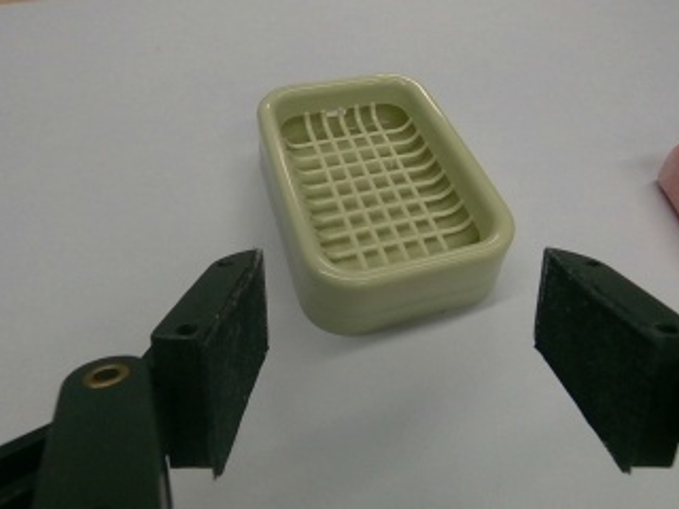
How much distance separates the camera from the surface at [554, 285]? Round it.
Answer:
around 0.09m
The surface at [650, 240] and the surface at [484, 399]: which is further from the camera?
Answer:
the surface at [650, 240]
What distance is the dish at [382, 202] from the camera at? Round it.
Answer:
around 0.20m
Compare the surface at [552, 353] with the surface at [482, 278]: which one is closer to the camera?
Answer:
the surface at [552, 353]
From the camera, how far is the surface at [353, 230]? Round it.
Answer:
around 0.19m
